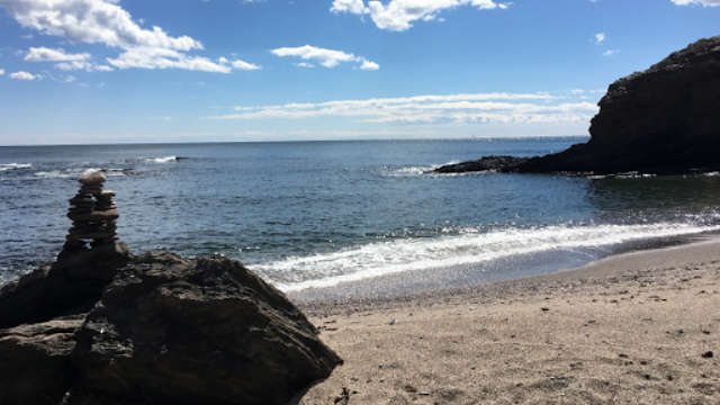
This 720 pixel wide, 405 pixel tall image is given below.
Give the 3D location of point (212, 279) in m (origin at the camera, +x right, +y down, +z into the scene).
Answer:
(-1.57, 0.82, 4.97)

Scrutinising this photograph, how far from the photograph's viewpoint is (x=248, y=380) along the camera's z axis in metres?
4.54

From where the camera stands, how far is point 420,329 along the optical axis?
21.4ft

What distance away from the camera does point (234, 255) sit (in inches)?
577

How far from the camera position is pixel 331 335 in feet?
21.7

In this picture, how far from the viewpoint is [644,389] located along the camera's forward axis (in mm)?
4312

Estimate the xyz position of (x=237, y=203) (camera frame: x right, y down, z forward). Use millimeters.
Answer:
(-7476, 34, 28656)

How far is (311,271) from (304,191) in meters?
22.7

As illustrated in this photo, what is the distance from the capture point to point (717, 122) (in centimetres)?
3938

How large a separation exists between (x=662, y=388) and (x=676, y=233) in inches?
568

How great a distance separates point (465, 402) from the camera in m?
4.34

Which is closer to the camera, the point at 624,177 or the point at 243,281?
the point at 243,281

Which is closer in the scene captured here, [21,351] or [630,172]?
[21,351]

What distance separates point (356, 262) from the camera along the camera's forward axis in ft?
43.4

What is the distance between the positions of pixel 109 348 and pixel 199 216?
1939 cm

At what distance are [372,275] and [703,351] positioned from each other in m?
7.65

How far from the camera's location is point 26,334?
15.4 ft

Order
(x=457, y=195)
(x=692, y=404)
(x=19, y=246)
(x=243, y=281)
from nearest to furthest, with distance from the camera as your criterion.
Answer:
(x=692, y=404), (x=243, y=281), (x=19, y=246), (x=457, y=195)

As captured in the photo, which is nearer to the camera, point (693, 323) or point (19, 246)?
point (693, 323)

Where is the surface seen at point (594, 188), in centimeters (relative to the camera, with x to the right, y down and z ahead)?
(1656, -99, 3303)

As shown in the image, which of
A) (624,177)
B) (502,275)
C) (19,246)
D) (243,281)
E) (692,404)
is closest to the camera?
(692,404)

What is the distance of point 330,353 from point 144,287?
213cm

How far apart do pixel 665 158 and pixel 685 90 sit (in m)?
5.97
